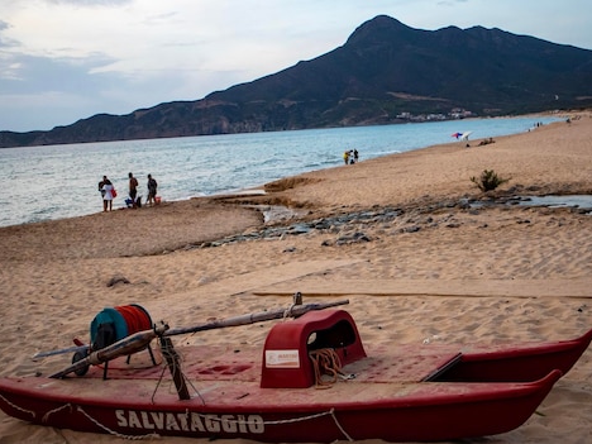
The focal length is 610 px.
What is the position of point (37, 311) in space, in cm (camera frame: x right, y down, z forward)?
(-436, 152, 1058)

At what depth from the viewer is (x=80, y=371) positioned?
6.12 meters

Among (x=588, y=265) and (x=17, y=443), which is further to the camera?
(x=588, y=265)

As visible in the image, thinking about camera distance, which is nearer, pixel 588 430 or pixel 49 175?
pixel 588 430

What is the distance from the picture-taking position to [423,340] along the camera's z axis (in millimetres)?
6872

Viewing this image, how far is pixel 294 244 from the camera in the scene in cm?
1477

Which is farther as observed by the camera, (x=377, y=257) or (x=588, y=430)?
(x=377, y=257)

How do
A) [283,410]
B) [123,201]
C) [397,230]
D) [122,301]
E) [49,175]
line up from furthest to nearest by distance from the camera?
[49,175] → [123,201] → [397,230] → [122,301] → [283,410]

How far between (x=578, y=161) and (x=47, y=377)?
24298mm

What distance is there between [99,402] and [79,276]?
918 centimetres

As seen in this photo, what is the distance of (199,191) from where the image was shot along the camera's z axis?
3881 cm

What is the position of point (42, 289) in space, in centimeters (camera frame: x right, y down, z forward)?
(-512, 136, 1265)

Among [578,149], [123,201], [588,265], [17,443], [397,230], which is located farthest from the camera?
[123,201]

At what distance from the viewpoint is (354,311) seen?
8.43 metres

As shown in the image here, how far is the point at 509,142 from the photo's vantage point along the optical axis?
4618 centimetres

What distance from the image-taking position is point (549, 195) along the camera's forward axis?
1799 cm

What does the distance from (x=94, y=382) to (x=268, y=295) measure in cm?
434

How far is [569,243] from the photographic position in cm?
1106

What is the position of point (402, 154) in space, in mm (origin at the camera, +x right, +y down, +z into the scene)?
(8499, -5327, 48217)

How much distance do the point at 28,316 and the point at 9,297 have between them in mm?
2004

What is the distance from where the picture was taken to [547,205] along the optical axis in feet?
52.5

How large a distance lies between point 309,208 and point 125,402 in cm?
1837

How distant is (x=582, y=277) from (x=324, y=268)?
446 centimetres
